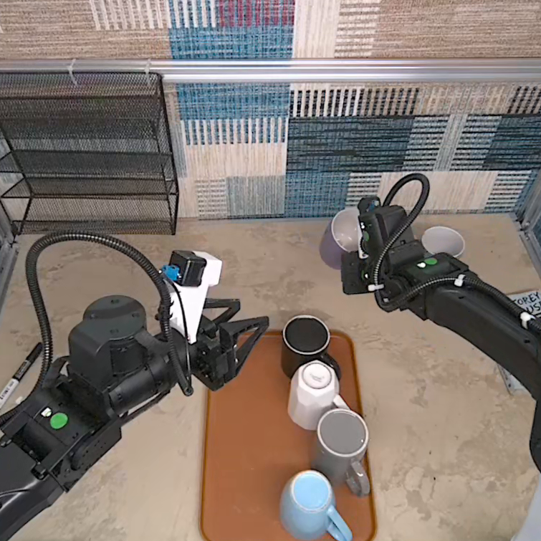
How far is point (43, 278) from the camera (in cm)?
113.7
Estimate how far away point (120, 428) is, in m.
0.519
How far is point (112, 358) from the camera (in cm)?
49.2
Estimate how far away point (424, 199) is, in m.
0.715
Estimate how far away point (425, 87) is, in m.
1.032
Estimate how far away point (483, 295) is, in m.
0.607
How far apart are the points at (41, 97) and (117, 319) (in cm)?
69.9
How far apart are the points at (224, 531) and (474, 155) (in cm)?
88.8
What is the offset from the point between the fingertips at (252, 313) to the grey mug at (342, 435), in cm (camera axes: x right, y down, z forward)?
13.3, 18.7, 13.6
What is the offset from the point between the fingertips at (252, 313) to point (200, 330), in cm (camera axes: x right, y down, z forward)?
-5.6, 1.3, -7.7
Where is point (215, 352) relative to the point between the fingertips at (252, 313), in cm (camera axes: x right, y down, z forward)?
-3.9, 3.3, -9.4
